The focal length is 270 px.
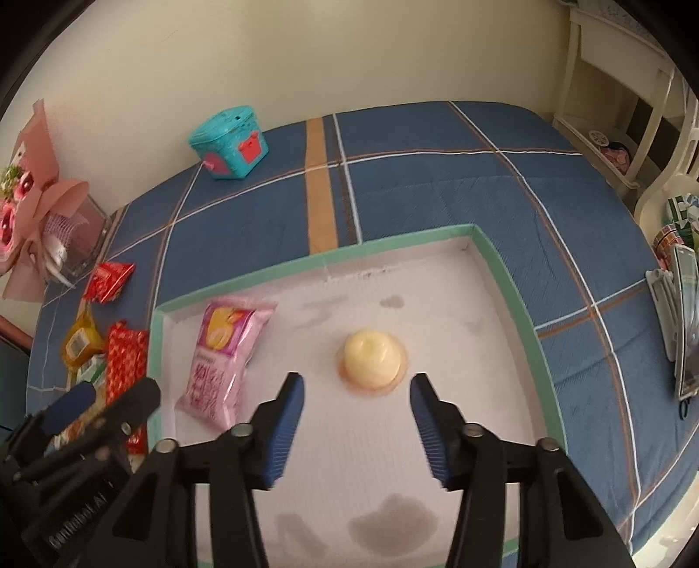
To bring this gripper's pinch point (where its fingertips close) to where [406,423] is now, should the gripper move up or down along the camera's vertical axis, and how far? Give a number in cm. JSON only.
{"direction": "down", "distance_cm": 4.0}

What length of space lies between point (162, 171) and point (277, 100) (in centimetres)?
25.0

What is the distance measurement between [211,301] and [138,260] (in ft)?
0.651

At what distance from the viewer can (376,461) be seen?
15.6 centimetres

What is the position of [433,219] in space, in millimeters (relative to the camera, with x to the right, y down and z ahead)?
(73, -81, 230)

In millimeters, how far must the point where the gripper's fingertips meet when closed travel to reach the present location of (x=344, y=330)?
72

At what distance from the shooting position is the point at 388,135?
300 millimetres

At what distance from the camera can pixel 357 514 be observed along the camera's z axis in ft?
0.461

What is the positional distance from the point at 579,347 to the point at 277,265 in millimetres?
255

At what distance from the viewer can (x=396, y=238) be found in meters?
0.192

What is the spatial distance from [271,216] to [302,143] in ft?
0.489

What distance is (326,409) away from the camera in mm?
175

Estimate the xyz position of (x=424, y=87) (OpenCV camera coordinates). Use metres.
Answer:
(0.116, -0.365, 0.321)

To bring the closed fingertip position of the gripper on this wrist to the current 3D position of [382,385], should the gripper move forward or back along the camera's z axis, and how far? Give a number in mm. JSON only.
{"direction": "forward", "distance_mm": 41}

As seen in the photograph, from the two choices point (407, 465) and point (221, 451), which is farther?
point (407, 465)

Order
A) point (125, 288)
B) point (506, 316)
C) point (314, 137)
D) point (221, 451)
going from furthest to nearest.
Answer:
point (314, 137) → point (125, 288) → point (506, 316) → point (221, 451)

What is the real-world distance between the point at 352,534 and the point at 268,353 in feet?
0.491

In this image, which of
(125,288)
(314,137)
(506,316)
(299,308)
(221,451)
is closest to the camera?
(221,451)

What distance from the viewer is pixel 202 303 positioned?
212 mm

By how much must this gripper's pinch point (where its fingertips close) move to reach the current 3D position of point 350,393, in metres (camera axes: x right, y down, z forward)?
(-0.004, 0.022, 0.048)

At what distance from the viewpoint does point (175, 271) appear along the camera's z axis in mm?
253

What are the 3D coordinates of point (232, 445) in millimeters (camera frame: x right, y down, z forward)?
(-36, 41, 66)

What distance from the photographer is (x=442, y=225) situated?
0.741ft

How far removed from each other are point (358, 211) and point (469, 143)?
0.637ft

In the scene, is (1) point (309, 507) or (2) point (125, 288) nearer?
(1) point (309, 507)

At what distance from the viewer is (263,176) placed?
0.297m

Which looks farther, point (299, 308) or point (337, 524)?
point (299, 308)
